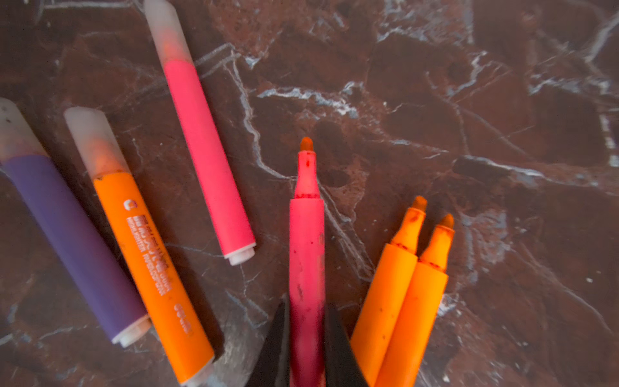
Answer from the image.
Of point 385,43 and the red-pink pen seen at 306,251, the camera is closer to the red-pink pen seen at 306,251.
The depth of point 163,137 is 116 millimeters.
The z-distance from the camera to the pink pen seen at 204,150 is 104 millimeters.
